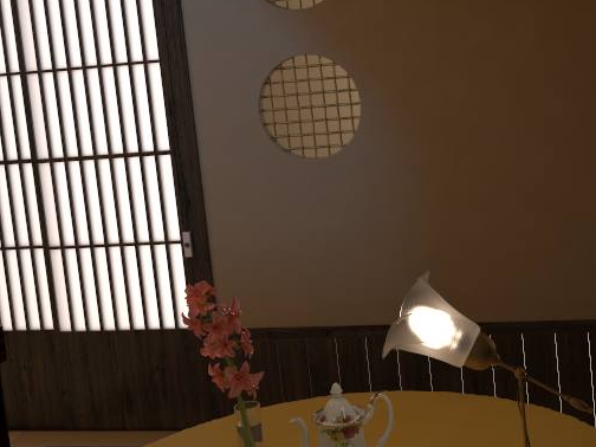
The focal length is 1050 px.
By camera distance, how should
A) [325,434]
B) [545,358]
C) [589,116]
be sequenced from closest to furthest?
1. [325,434]
2. [589,116]
3. [545,358]

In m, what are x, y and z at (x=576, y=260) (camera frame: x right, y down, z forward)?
(1.06, 0.14, 3.96)

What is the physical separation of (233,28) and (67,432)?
193 cm

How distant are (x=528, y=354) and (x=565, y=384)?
185mm

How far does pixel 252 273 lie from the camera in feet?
14.4

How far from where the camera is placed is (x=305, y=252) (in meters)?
4.28

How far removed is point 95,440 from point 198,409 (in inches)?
17.9

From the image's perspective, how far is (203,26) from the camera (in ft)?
13.8

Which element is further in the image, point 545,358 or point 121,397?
point 121,397

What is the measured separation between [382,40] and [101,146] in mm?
2812

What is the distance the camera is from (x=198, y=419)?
15.1 ft

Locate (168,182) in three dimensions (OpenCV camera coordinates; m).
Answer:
(-0.75, -0.24, 6.23)

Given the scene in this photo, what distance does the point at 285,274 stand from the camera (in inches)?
171

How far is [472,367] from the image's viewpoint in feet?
6.34

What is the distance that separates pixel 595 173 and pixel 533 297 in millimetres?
542

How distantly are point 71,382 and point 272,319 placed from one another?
996 millimetres

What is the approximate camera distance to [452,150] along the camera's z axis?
4.01 meters

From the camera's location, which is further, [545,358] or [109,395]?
[109,395]

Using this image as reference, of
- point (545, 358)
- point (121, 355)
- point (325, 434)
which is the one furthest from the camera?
point (121, 355)

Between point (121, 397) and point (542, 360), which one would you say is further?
point (121, 397)

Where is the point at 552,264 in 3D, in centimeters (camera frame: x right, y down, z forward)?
(98, 16, 399)

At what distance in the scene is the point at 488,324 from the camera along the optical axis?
13.5 feet

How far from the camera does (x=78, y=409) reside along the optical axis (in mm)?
4779
